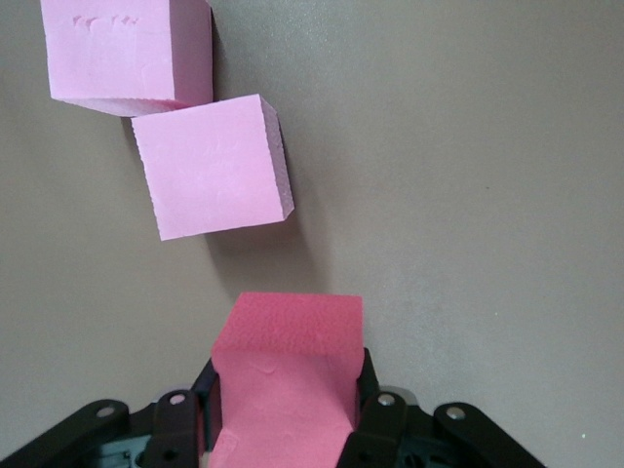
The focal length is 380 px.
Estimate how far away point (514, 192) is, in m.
0.233
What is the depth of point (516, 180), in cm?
23.2
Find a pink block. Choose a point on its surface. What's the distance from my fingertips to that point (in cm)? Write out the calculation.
Where the fingertips would meet: at (291, 381), depth ≈ 16.4 cm
Pink block: at (127, 58), depth ≈ 17.2 cm
Forward = object depth - fingertip depth = 17.2 - 16.4 = 0.8 cm
Right of the fingertips ≈ -7.6 cm
Down from the fingertips ≈ -14.5 cm
Straight-line distance = sqrt(forward^2 + right^2 + down^2) = sqrt(0.8^2 + (-7.6)^2 + (-14.5)^2) = 16.4 cm
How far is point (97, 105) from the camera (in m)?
0.195
